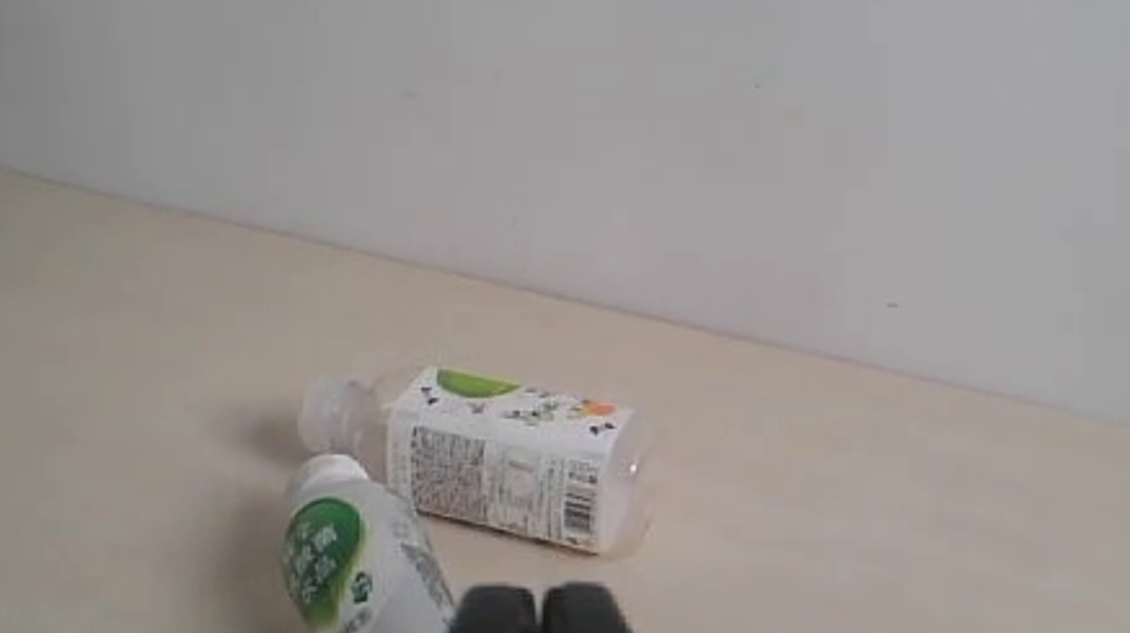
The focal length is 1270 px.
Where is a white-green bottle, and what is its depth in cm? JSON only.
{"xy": [360, 567], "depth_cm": 51.9}
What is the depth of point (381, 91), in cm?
87.6
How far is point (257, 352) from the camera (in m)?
0.806
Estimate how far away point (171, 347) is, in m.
0.810
